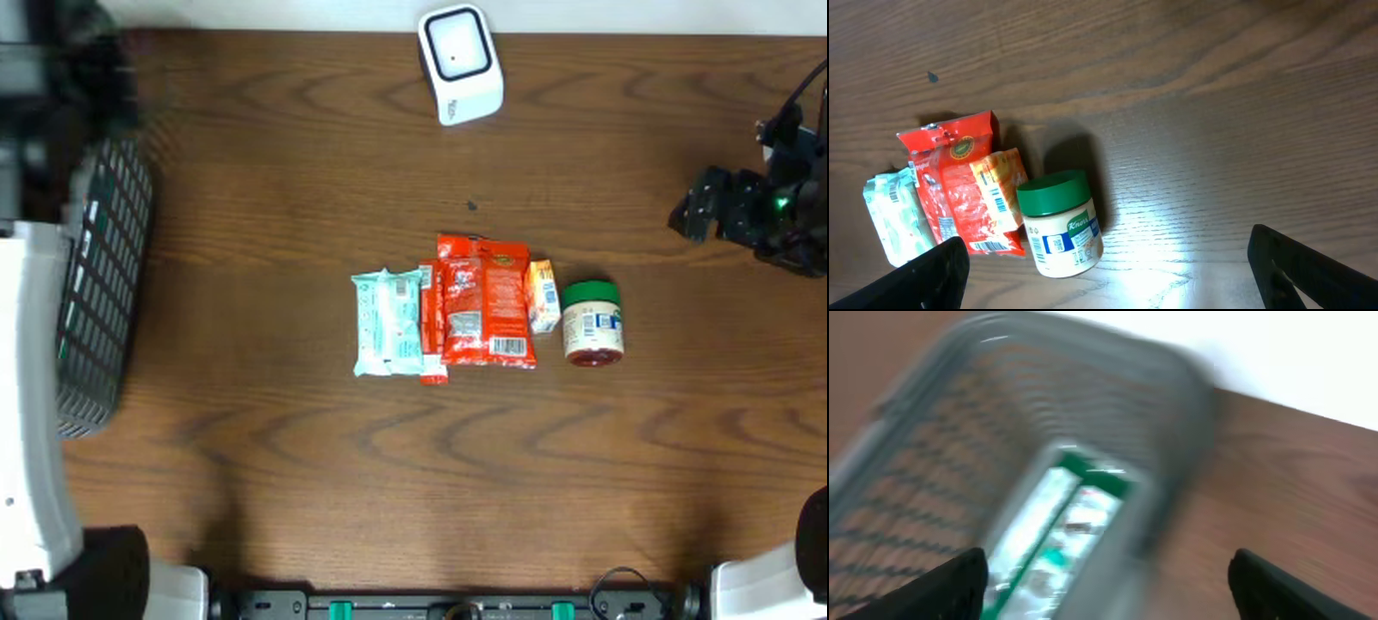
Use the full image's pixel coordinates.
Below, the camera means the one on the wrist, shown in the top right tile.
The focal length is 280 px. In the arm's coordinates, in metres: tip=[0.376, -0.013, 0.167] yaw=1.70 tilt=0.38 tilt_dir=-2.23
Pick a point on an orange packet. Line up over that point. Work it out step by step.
Orange packet: pixel (1000, 193)
Spot straight below the gripper: (1153, 160)
Gap right in the picture ≈ -0.132 m
Gap up in the picture ≈ -0.029 m
Picture right, in the arm's axes = (cos(yaw), sin(yaw)) = (cos(1.70), sin(1.70)) = (-0.129, 0.992)
Picture up, in the arm's axes = (-sin(yaw), cos(yaw)) = (-0.992, -0.129)
Move = gap right × picture right + gap up × picture up = -0.132 × (-0.129, 0.992) + (-0.029) × (-0.992, -0.129) = (0.046, -0.127) m
New position = tip + move = (0.376, -0.013) + (0.046, -0.127) = (0.422, -0.140) m
Distance to move = √(0.046² + (-0.127)²) = 0.135 m
Lined up to begin with (within 0.02 m)? 0.135 ≥ 0.02, so no
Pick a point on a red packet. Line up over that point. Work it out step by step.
Red packet: pixel (958, 182)
Spot straight below the gripper: (1153, 160)
Gap right in the picture ≈ -0.192 m
Gap up in the picture ≈ -0.026 m
Picture right, in the arm's axes = (cos(yaw), sin(yaw)) = (cos(1.70), sin(1.70)) = (-0.129, 0.992)
Picture up, in the arm's axes = (-sin(yaw), cos(yaw)) = (-0.992, -0.129)
Move = gap right × picture right + gap up × picture up = -0.192 × (-0.129, 0.992) + (-0.026) × (-0.992, -0.129) = (0.051, -0.187) m
New position = tip + move = (0.376, -0.013) + (0.051, -0.187) = (0.427, -0.200) m
Distance to move = √(0.051² + (-0.187)²) = 0.194 m
Lined up to begin with (within 0.02 m)? 0.194 ≥ 0.02, so no
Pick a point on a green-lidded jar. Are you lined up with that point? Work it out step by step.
Green-lidded jar: pixel (1058, 233)
Spot straight below the gripper: (1153, 160)
Gap right in the picture ≈ -0.070 m
Gap up in the picture ≈ -0.054 m
Picture right, in the arm's axes = (cos(yaw), sin(yaw)) = (cos(1.70), sin(1.70)) = (-0.129, 0.992)
Picture up, in the arm's axes = (-sin(yaw), cos(yaw)) = (-0.992, -0.129)
Move = gap right × picture right + gap up × picture up = -0.070 × (-0.129, 0.992) + (-0.054) × (-0.992, -0.129) = (0.063, -0.062) m
New position = tip + move = (0.376, -0.013) + (0.063, -0.062) = (0.439, -0.075) m
Distance to move = √(0.063² + (-0.062)²) = 0.088 m
Lined up (within 0.02 m)? 0.088 ≥ 0.02, so no
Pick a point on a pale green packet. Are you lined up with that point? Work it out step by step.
Pale green packet: pixel (892, 214)
Spot straight below the gripper: (1153, 160)
Gap right in the picture ≈ -0.312 m
Gap up in the picture ≈ -0.080 m
Picture right, in the arm's axes = (cos(yaw), sin(yaw)) = (cos(1.70), sin(1.70)) = (-0.129, 0.992)
Picture up, in the arm's axes = (-sin(yaw), cos(yaw)) = (-0.992, -0.129)
Move = gap right × picture right + gap up × picture up = -0.312 × (-0.129, 0.992) + (-0.080) × (-0.992, -0.129) = (0.120, -0.299) m
New position = tip + move = (0.376, -0.013) + (0.120, -0.299) = (0.496, -0.312) m
Distance to move = √(0.120² + (-0.299)²) = 0.322 m
Lined up (within 0.02 m)? 0.322 ≥ 0.02, so no
